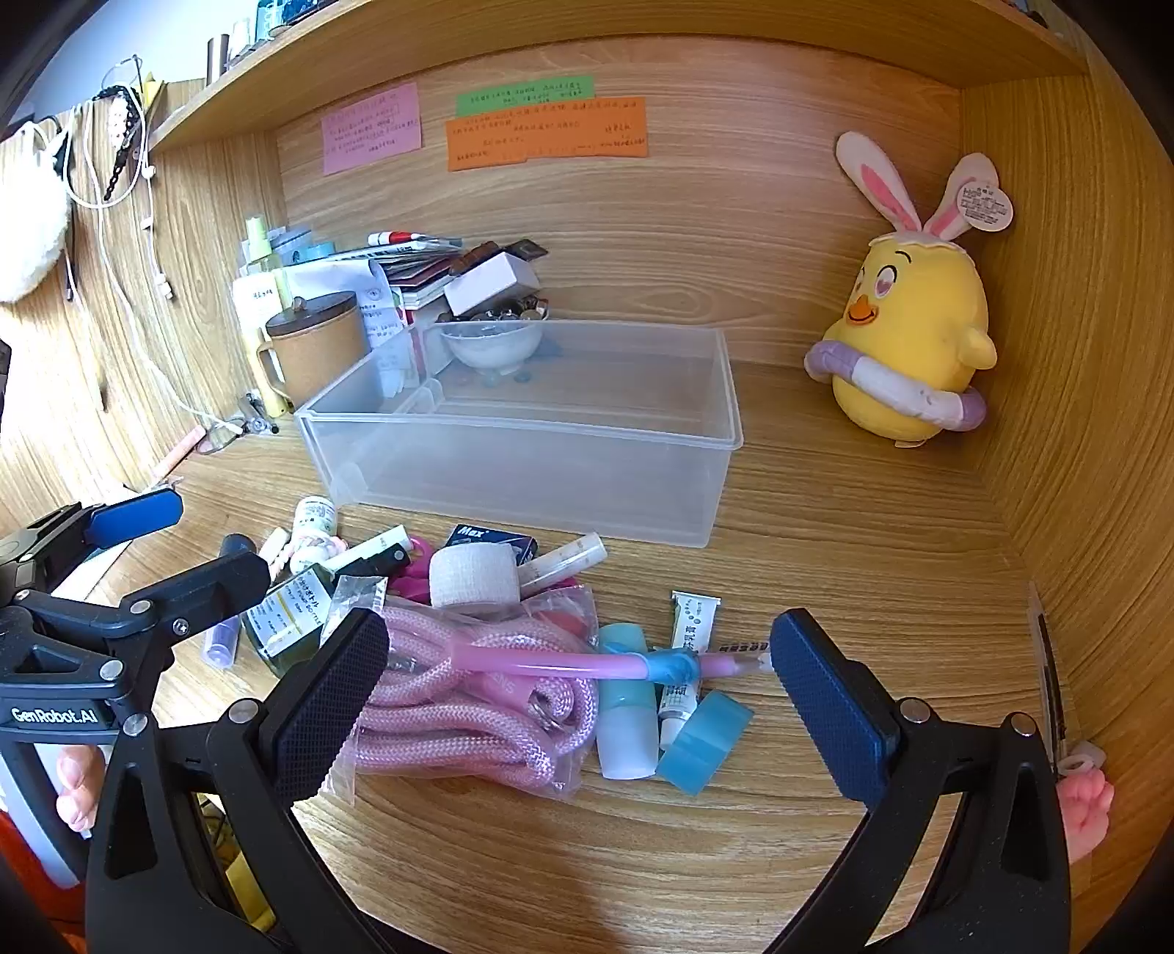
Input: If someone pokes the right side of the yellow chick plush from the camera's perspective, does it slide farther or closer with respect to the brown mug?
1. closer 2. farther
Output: 1.
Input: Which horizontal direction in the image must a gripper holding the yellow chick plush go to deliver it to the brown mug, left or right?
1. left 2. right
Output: 1.
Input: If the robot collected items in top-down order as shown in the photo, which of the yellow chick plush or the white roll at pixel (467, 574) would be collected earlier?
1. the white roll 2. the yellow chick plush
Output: 2.
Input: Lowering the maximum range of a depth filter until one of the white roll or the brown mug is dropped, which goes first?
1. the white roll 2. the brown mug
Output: 2.
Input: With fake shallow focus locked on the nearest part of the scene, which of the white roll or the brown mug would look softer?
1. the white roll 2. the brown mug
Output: 2.
